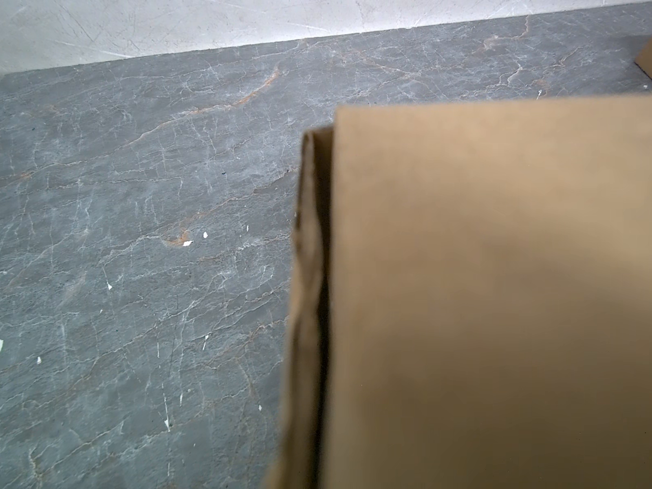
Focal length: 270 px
<question>please estimate depth for the spot at x=311, y=442
1) 6.5 cm
2) 3.7 cm</question>
<answer>1</answer>
<question>From where the camera stands, is the spot at x=108, y=42 or the spot at x=252, y=216 closer?
1) the spot at x=252, y=216
2) the spot at x=108, y=42</question>
<answer>1</answer>
<question>Tell me the distance between the spot at x=311, y=442 and the spot at x=108, y=42.
1) 27.2 cm
2) 49.7 cm</question>
<answer>2</answer>
